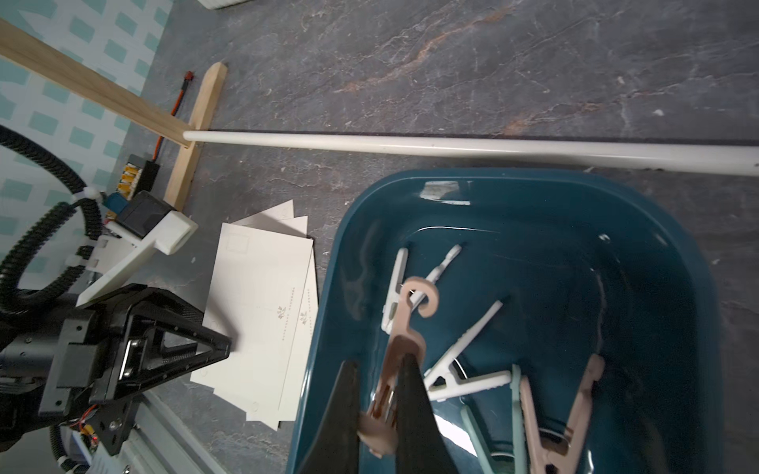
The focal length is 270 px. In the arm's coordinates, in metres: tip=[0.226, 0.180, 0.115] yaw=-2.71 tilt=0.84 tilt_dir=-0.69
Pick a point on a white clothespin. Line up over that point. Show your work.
White clothespin: pixel (457, 387)
Spot straight below the gripper: (375, 380)
Offset right in the image ≈ 0.012 m
Offset up in the image ≈ -0.021 m
Image right, in the arm's axes = (cos(yaw), sin(yaw)) = (cos(-2.71), sin(-2.71)) = (-0.908, -0.418)
Image up, in the arm's axes = (-sin(yaw), cos(yaw)) = (0.418, -0.908)
Move = offset right × image right + offset up × image up = 0.012 × (-0.908, -0.418) + (-0.021) × (0.418, -0.908) = (-0.020, 0.014) m
Goal = tip + move = (0.226, 0.180) + (-0.020, 0.014) = (0.206, 0.194) m
Length of the move = √((-0.020)² + 0.014²) = 0.024 m
Lined up to begin with (within 0.02 m)? 0.024 ≥ 0.02, so no
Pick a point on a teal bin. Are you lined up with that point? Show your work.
Teal bin: pixel (594, 269)
Spot straight below the gripper: (375, 380)
Offset right in the image ≈ 0.095 m
Offset up in the image ≈ 0.046 m
Image right, in the arm's axes = (cos(yaw), sin(yaw)) = (cos(-2.71), sin(-2.71)) = (-0.908, -0.418)
Image up, in the arm's axes = (-sin(yaw), cos(yaw)) = (0.418, -0.908)
Move = offset right × image right + offset up × image up = 0.095 × (-0.908, -0.418) + 0.046 × (0.418, -0.908) = (-0.067, -0.081) m
Goal = tip + move = (0.226, 0.180) + (-0.067, -0.081) = (0.159, 0.099) m
Length of the move = √((-0.067)² + (-0.081)²) = 0.105 m
Lined up (within 0.02 m)? 0.105 ≥ 0.02, so no
